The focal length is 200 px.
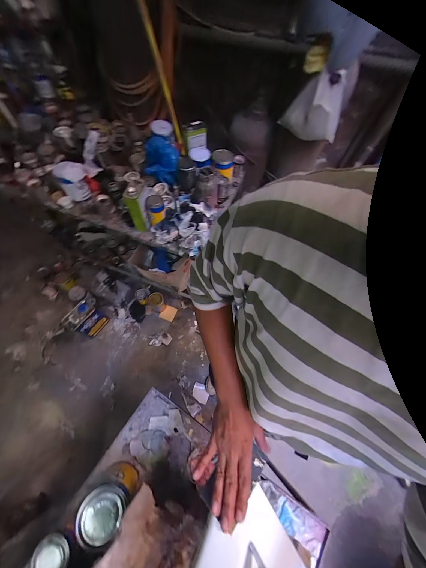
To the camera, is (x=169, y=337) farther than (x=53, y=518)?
Yes

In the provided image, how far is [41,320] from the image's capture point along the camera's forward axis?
1372 millimetres

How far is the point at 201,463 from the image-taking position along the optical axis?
0.350 meters

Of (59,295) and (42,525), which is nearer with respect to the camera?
(42,525)

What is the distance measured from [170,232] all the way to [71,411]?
1197mm

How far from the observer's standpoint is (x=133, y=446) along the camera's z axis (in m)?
0.585

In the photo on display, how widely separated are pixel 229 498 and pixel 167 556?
227 millimetres

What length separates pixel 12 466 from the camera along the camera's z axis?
3.257ft

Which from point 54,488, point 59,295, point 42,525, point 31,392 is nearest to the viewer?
point 42,525

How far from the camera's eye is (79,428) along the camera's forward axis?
3.820 feet

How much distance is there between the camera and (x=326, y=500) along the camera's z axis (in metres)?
1.121

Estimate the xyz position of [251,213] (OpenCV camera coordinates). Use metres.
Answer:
(0.040, -0.074, 0.210)

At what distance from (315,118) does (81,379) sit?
6.065 feet

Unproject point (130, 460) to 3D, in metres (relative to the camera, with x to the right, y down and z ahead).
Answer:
(-0.235, 0.504, 0.574)

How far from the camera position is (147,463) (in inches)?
22.63

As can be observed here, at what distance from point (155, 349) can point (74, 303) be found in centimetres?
62.4

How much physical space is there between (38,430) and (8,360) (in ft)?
1.539

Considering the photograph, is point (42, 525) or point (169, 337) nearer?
point (42, 525)

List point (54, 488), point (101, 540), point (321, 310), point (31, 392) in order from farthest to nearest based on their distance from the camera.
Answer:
point (31, 392)
point (54, 488)
point (101, 540)
point (321, 310)

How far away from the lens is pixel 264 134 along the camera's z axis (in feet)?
3.583

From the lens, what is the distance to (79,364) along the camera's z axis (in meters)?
1.275

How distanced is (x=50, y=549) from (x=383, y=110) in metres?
1.983

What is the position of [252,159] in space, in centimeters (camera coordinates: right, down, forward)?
(21.1, -67.0, 108.0)
